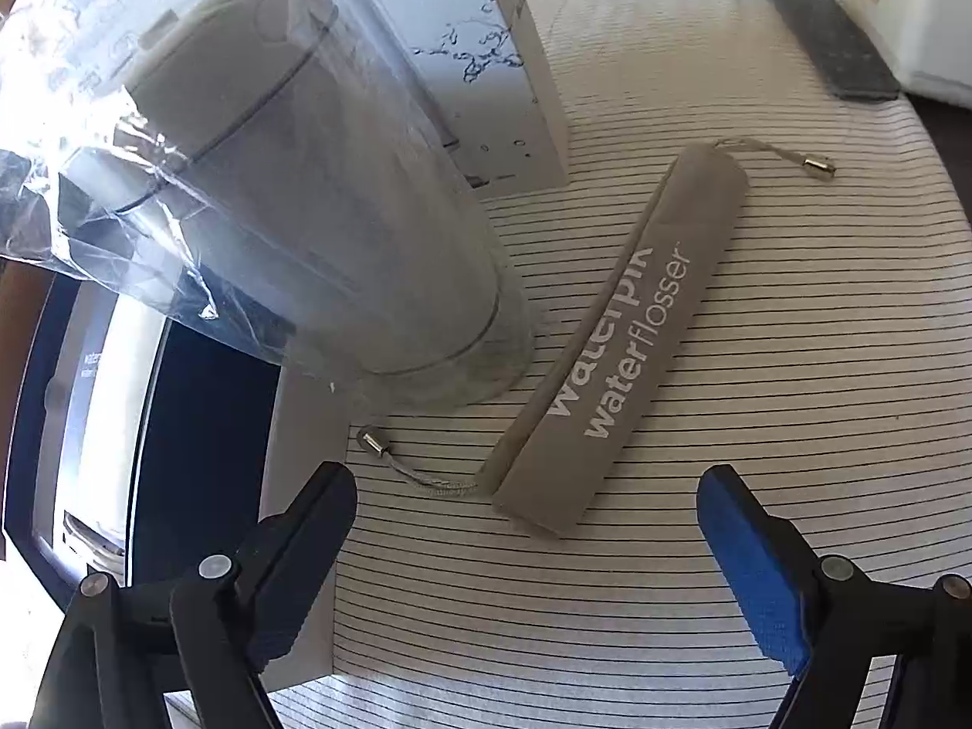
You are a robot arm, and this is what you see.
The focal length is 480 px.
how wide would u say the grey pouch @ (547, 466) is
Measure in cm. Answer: I'd estimate 3.2cm.
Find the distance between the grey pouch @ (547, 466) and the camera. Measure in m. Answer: About 0.134m from the camera.
